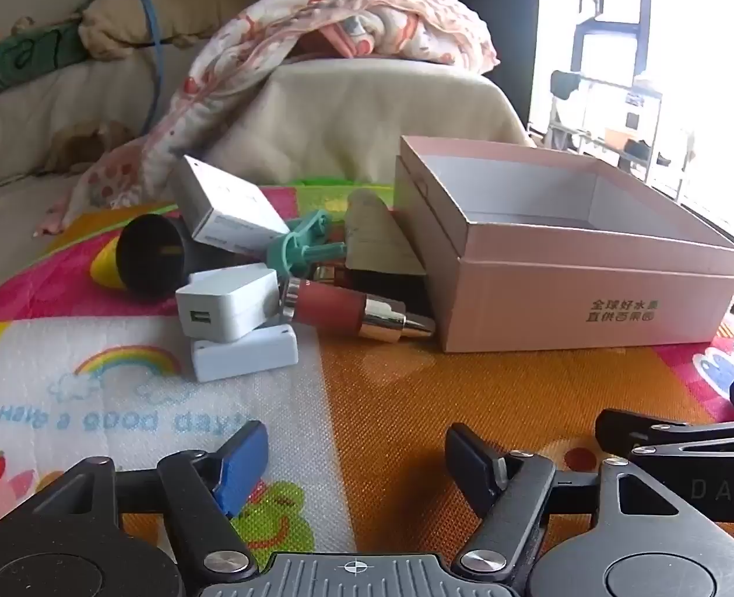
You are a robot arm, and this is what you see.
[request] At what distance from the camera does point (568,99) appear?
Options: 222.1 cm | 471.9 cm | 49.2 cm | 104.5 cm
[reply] 222.1 cm
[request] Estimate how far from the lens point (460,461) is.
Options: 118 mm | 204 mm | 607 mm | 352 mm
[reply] 118 mm
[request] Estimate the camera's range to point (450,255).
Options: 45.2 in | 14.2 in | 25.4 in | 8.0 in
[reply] 8.0 in
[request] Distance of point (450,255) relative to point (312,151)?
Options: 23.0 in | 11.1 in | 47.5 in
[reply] 11.1 in
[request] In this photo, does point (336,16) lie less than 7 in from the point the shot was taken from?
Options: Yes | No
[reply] No
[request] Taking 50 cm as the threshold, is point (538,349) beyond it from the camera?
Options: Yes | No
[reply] No
